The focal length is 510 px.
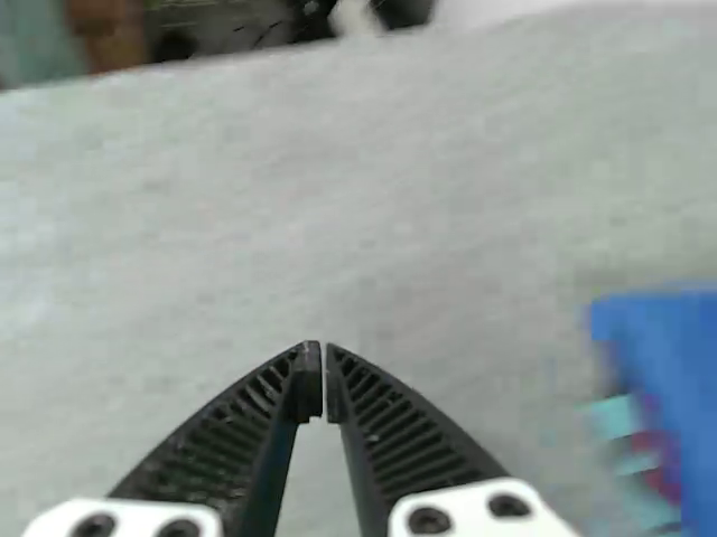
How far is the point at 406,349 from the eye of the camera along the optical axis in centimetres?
20.9

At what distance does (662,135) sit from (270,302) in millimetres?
226

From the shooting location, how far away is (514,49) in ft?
0.937

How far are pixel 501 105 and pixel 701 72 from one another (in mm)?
135

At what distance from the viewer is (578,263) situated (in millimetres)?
234

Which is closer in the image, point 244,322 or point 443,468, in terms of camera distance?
point 443,468

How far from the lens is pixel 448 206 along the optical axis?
0.782ft

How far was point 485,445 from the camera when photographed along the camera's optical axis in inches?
7.76

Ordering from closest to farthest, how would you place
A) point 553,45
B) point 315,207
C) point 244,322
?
1. point 244,322
2. point 315,207
3. point 553,45

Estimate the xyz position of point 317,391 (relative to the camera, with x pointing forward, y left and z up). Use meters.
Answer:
(0.114, 0.007, -0.028)

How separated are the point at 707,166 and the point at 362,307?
7.99 inches

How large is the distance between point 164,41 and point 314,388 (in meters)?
1.251

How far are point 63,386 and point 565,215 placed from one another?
0.226 meters

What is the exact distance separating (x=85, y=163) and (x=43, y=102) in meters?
0.040

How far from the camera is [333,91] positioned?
10.16 inches

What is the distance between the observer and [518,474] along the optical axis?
0.637ft

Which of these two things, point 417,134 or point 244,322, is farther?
point 417,134

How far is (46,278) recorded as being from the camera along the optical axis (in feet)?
0.665

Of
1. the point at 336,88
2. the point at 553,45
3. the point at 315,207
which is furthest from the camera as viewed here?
the point at 553,45

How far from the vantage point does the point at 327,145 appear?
24.4 centimetres

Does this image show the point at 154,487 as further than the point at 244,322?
No

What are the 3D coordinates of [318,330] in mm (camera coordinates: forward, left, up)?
(207, 11, -27)

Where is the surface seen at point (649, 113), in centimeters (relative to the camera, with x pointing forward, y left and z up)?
(27.8, -16.4, 8.2)
